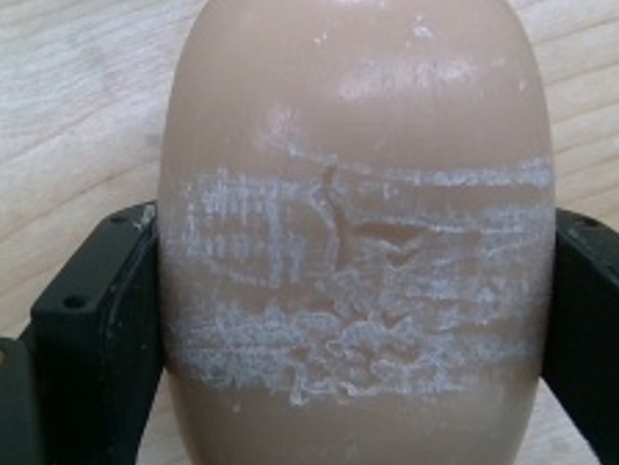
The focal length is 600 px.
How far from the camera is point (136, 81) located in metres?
0.126

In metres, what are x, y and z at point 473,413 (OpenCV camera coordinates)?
(0.021, 0.023, 0.076)

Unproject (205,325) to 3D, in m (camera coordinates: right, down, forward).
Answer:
(-0.013, 0.011, 0.074)

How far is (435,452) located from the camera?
0.075 metres

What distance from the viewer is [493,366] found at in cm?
7.6

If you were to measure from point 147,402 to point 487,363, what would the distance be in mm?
45

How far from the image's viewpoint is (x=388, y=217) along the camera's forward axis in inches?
2.71

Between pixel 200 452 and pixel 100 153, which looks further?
pixel 100 153

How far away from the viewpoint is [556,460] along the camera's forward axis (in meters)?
0.141

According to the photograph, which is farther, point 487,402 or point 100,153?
point 100,153

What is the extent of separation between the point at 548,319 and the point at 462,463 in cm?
2.3

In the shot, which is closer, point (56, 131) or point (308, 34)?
point (308, 34)

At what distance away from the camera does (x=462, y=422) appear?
76 mm

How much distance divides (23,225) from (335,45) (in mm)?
88

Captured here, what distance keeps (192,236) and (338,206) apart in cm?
1.8

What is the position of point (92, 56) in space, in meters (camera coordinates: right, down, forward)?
(-0.046, -0.037, 0.125)

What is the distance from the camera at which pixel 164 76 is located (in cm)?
12.6

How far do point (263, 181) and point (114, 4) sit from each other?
8.0cm

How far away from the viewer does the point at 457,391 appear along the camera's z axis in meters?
0.075

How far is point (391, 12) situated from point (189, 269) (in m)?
0.039

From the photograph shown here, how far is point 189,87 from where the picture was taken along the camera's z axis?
0.074 meters
